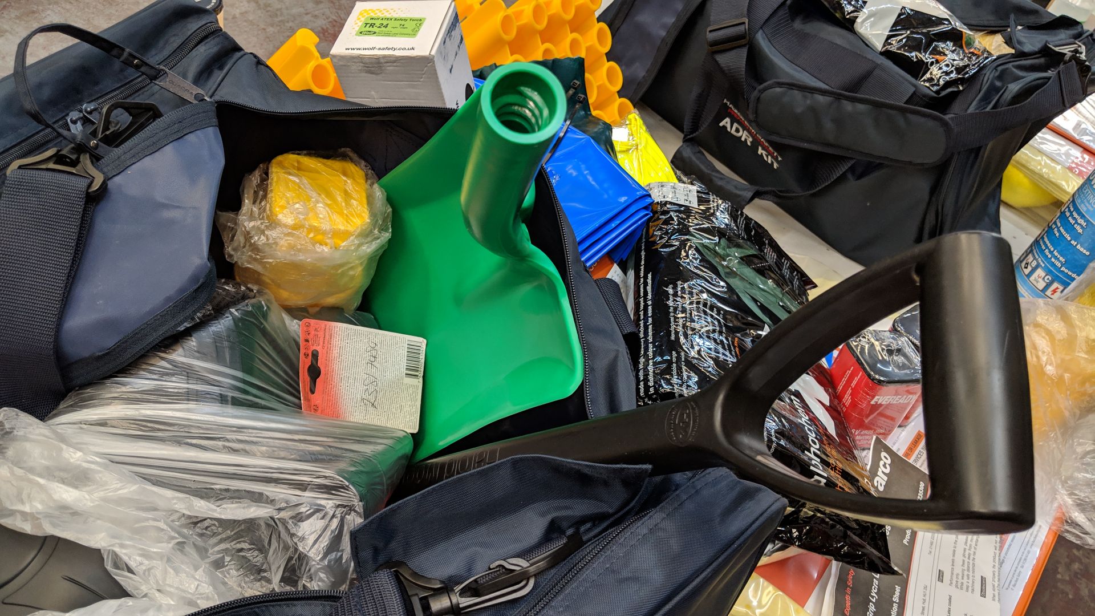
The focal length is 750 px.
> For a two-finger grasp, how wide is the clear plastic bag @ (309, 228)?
Probably around 13.2 cm.
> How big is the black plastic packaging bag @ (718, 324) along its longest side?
Somewhere around 42.2 cm.
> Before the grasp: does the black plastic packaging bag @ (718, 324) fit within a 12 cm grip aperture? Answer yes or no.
no
